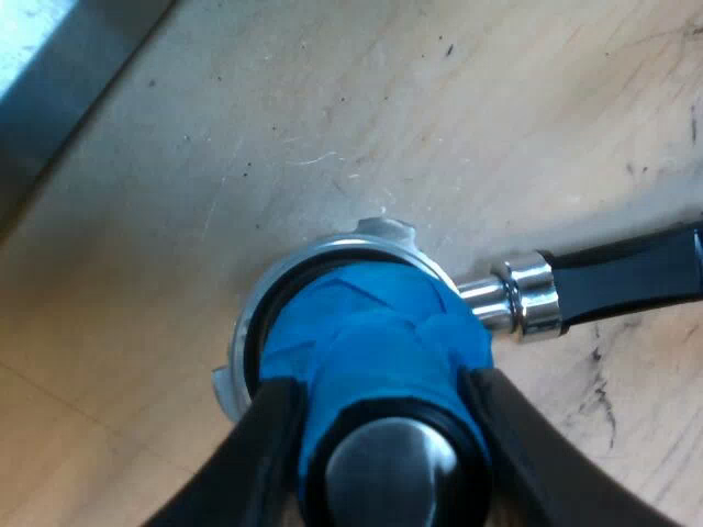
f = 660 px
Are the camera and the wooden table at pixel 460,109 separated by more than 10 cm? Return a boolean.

true

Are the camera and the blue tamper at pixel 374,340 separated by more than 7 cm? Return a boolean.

true

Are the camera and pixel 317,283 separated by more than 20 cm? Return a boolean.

false

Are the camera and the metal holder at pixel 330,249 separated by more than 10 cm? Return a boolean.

true

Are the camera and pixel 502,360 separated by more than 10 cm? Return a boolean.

true

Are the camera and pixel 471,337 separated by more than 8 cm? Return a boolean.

true

